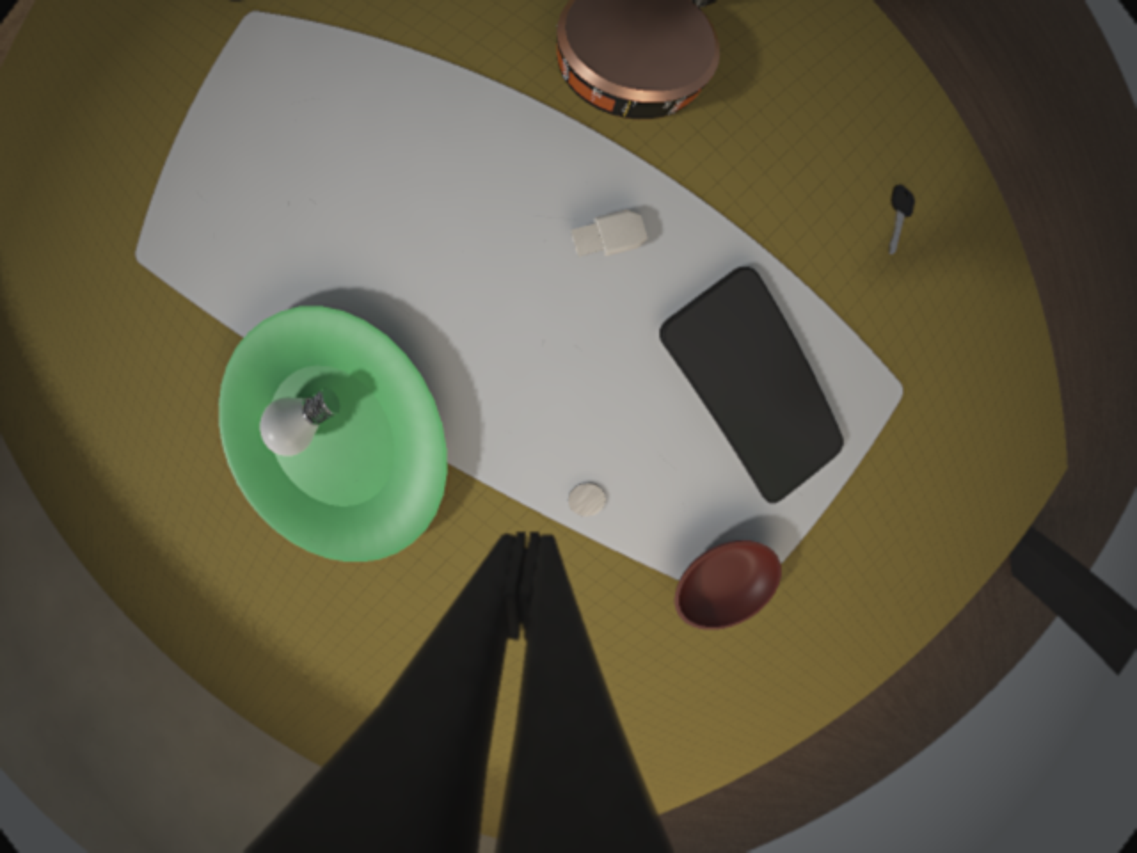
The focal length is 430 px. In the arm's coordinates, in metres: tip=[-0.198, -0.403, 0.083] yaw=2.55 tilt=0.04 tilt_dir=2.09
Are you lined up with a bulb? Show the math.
Bulb: at (295, 420)
Spot straight below the gripper: (546, 384)
Offset right in the picture ≈ -0.143 m
Offset up in the picture ≈ -0.007 m
Picture right, in the arm's axes = (cos(yaw), sin(yaw)) = (cos(2.55), sin(2.55)) = (-0.830, 0.558)
Picture up, in the arm's axes = (-sin(yaw), cos(yaw)) = (-0.558, -0.830)
Move = offset right × picture right + offset up × picture up = -0.143 × (-0.830, 0.558) + (-0.007) × (-0.558, -0.830) = (0.123, -0.074) m
New position = tip + move = (-0.198, -0.403) + (0.123, -0.074) = (-0.075, -0.477) m
Length of the move = √(0.123² + (-0.074)²) = 0.144 m
Lined up (within 0.02 m)? 0.144 ≥ 0.02, so no
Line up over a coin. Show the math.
Coin: at (587, 500)
Spot straight below the gripper: (546, 384)
Offset right in the picture ≈ 0.023 m
Offset up in the picture ≈ -0.072 m
Picture right, in the arm's axes = (cos(yaw), sin(yaw)) = (cos(2.55), sin(2.55)) = (-0.830, 0.558)
Picture up, in the arm's axes = (-sin(yaw), cos(yaw)) = (-0.558, -0.830)
Move = offset right × picture right + offset up × picture up = 0.023 × (-0.830, 0.558) + (-0.072) × (-0.558, -0.830) = (0.021, 0.073) m
New position = tip + move = (-0.198, -0.403) + (0.021, 0.073) = (-0.177, -0.330) m
Length of the move = √(0.021² + 0.073²) = 0.076 m
Lined up already (within 0.02 m)? 0.076 ≥ 0.02, so no
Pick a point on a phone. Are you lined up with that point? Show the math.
Phone: at (754, 382)
Spot straight below the gripper: (546, 384)
Offset right in the picture ≈ 0.121 m
Offset up in the picture ≈ 0.003 m
Picture right, in the arm's axes = (cos(yaw), sin(yaw)) = (cos(2.55), sin(2.55)) = (-0.830, 0.558)
Picture up, in the arm's axes = (-sin(yaw), cos(yaw)) = (-0.558, -0.830)
Move = offset right × picture right + offset up × picture up = 0.121 × (-0.830, 0.558) + 0.003 × (-0.558, -0.830) = (-0.102, 0.065) m
New position = tip + move = (-0.198, -0.403) + (-0.102, 0.065) = (-0.300, -0.338) m
Length of the move = √((-0.102)² + 0.065²) = 0.121 m
Lined up (within 0.02 m)? 0.121 ≥ 0.02, so no
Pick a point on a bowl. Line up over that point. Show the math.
Bowl: at (727, 585)
Spot straight below the gripper: (546, 384)
Offset right in the picture ≈ 0.128 m
Offset up in the picture ≈ -0.149 m
Picture right, in the arm's axes = (cos(yaw), sin(yaw)) = (cos(2.55), sin(2.55)) = (-0.830, 0.558)
Picture up, in the arm's axes = (-sin(yaw), cos(yaw)) = (-0.558, -0.830)
Move = offset right × picture right + offset up × picture up = 0.128 × (-0.830, 0.558) + (-0.149) × (-0.558, -0.830) = (-0.023, 0.195) m
New position = tip + move = (-0.198, -0.403) + (-0.023, 0.195) = (-0.221, -0.208) m
Length of the move = √((-0.023)² + 0.195²) = 0.196 m
Lined up already (within 0.02 m)? 0.196 ≥ 0.02, so no
